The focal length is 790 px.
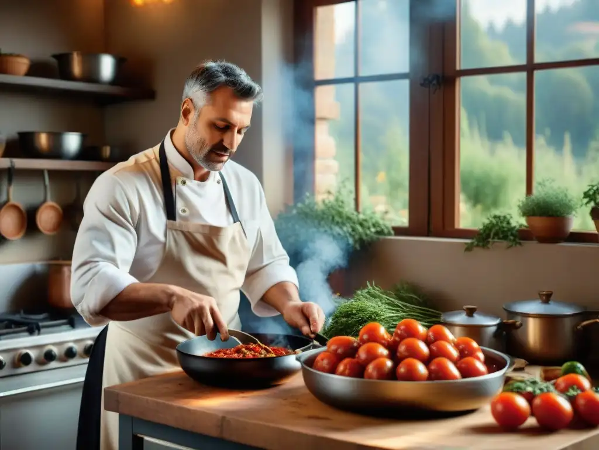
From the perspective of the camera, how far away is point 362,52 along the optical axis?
149 inches

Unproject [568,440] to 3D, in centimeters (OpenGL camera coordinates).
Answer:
(55, -44, -162)

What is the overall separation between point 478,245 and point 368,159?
2.54 ft

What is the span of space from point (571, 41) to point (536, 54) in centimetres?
15

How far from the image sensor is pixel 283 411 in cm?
182

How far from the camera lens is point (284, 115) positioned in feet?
12.9

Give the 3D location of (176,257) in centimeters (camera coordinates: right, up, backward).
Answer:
(-38, -10, -248)

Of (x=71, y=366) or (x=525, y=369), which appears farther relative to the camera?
(x=71, y=366)

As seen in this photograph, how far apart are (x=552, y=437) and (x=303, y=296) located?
6.51ft

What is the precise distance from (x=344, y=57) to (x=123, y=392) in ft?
7.66

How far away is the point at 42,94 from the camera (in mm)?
4195

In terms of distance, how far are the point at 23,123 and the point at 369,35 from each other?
6.08 feet

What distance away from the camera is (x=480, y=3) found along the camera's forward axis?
3.39 meters

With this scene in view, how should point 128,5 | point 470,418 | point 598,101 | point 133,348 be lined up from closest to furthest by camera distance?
point 470,418, point 133,348, point 598,101, point 128,5

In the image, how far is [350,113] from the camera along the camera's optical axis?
3.85 meters

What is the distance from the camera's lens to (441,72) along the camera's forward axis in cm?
350

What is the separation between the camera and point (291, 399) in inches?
76.1

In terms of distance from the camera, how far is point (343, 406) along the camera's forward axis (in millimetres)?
1802

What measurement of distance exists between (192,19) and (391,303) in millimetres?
1867

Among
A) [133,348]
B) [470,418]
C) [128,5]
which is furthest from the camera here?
[128,5]

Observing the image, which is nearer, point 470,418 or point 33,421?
point 470,418

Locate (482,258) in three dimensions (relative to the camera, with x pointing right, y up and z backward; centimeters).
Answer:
(76, -14, -327)

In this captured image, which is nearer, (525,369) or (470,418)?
(470,418)
